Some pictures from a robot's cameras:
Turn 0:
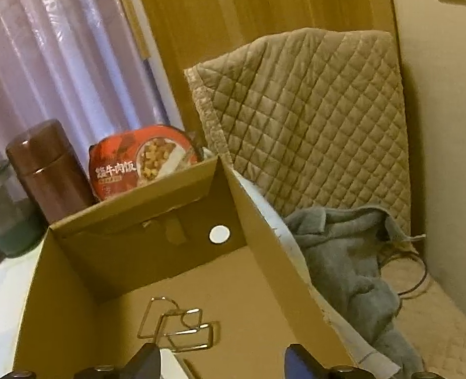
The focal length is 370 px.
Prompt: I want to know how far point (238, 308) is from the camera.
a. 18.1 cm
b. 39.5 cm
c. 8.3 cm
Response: b

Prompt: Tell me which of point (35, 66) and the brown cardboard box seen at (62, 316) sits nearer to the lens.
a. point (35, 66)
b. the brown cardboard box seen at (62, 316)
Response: b

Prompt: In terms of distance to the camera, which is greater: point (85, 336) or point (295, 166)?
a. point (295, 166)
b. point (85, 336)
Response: a

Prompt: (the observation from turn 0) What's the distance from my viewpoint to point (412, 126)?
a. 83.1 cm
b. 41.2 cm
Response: a

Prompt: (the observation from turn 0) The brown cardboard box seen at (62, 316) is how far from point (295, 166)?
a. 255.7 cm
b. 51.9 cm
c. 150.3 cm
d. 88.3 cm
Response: b

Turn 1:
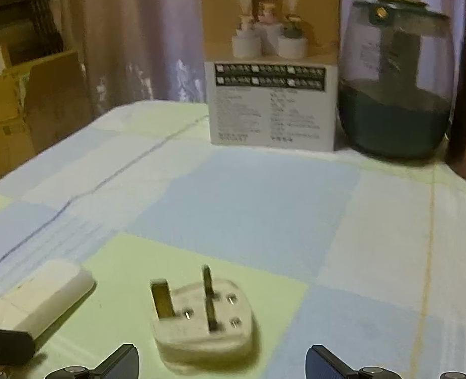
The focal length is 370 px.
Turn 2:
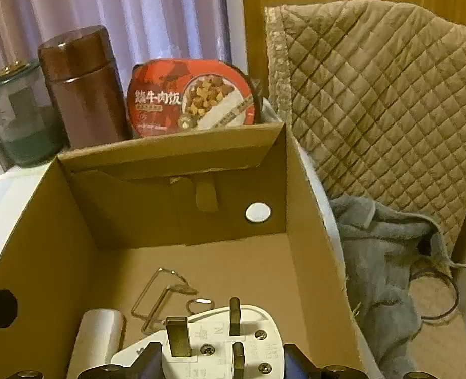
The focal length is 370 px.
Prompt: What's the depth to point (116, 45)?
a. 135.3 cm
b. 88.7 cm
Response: a

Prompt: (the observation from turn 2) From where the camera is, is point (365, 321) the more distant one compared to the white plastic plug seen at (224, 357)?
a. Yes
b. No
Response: a

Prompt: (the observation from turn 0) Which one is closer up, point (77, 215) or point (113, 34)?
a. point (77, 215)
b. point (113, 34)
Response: a

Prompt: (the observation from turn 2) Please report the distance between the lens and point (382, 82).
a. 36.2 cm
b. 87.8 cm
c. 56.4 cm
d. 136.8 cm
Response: c

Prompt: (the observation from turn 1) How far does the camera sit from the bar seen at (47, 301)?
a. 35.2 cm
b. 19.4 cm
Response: b

